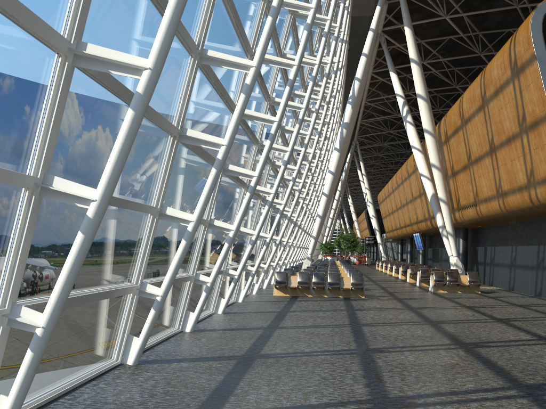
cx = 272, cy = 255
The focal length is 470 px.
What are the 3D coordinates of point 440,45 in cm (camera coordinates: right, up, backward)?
(1276, 1604, -3587)

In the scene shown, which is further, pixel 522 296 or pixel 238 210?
pixel 522 296

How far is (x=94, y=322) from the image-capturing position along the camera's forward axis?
225 inches

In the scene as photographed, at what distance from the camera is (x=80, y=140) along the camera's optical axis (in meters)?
4.40

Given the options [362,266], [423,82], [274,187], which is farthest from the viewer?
[362,266]

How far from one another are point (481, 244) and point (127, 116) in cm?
2468

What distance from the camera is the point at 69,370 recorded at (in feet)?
17.8

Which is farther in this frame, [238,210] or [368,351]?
[238,210]

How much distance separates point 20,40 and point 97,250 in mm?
2443

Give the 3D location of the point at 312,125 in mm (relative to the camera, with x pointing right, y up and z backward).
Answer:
(1192, 3960, -14297)

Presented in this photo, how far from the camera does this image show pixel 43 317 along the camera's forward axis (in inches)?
151

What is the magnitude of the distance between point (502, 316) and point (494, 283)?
39.0 feet

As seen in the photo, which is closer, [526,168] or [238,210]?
[238,210]

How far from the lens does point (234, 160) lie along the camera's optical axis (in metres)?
10.2

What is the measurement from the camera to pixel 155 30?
5.24 meters

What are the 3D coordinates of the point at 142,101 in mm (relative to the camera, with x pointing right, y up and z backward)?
(-1034, 1218, -3727)

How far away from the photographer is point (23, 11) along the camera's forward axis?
3.20 meters

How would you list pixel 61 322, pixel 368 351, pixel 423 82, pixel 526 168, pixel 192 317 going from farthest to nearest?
pixel 423 82 > pixel 526 168 > pixel 192 317 > pixel 368 351 > pixel 61 322

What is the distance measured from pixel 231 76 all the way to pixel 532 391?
6.76 meters

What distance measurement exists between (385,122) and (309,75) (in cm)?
4178

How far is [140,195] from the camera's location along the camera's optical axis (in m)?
6.01

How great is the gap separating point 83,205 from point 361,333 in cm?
682

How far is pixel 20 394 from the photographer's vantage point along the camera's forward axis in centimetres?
388
